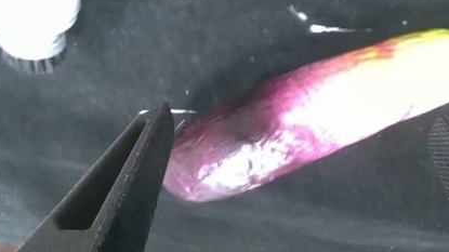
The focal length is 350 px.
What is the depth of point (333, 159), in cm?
18.6
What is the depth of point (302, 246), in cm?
25.7
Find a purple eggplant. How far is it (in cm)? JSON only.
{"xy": [332, 109], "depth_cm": 12.6}
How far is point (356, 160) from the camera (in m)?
0.18
